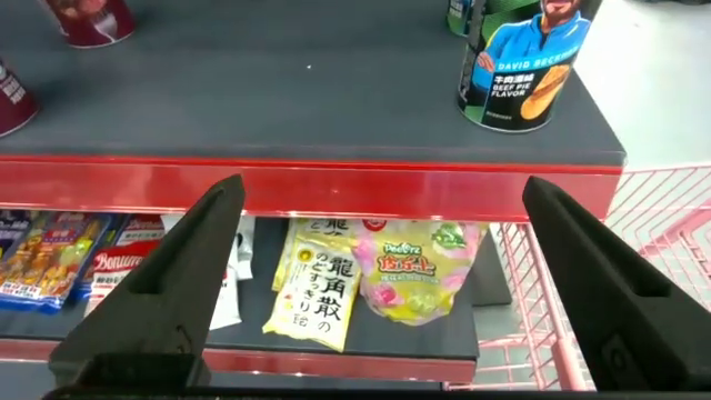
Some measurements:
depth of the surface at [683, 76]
194.7 cm
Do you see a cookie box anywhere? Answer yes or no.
No
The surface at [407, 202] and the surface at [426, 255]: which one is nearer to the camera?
The surface at [407, 202]
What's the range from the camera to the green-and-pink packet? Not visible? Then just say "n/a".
50.0 cm
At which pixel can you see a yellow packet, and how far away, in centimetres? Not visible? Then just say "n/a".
[321, 278], 60.4 cm
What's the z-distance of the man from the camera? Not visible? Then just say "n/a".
20.4 cm
